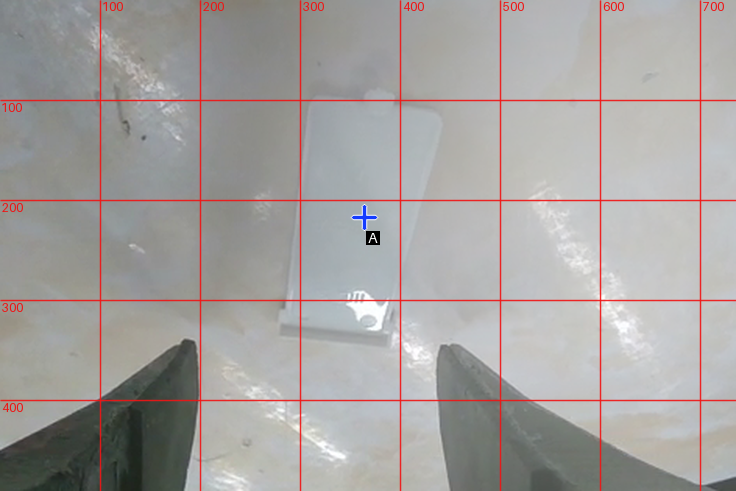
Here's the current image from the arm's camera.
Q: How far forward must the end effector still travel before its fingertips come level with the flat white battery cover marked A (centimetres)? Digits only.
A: 1.4
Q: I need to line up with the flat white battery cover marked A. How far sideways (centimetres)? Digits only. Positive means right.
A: +1.0
